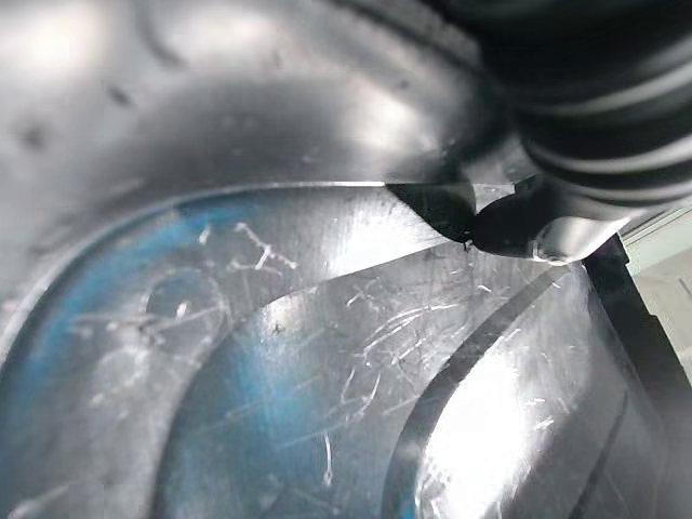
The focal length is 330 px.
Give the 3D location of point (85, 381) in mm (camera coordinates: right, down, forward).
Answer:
(-63, 26, 77)

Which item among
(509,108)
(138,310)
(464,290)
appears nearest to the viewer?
(509,108)

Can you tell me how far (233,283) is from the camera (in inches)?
3.66

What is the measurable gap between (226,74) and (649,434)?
23.0 cm

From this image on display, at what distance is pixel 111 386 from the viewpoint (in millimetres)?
79

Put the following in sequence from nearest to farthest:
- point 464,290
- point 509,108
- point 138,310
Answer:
point 509,108 → point 138,310 → point 464,290

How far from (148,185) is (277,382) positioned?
6.0 centimetres

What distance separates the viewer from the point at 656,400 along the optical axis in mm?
171

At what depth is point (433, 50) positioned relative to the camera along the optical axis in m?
0.058

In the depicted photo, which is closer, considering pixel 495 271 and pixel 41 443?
pixel 41 443

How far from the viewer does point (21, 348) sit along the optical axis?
0.070 m

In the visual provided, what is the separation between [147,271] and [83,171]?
29 mm

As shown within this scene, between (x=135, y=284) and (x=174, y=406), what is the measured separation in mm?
33

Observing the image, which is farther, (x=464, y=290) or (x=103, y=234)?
(x=464, y=290)

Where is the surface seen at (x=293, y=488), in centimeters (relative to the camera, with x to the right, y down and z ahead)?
(-1.8, 6.2, 9.3)

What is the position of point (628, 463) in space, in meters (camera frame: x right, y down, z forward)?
(0.126, 0.088, 0.150)

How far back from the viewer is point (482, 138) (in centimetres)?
8.8

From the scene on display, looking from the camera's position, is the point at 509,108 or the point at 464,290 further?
the point at 464,290

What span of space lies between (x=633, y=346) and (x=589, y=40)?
20.7 centimetres

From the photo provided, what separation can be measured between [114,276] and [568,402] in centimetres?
17.3

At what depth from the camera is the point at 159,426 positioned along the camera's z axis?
8.3 centimetres

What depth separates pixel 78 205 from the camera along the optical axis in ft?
0.224

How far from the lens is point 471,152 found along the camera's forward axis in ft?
0.305
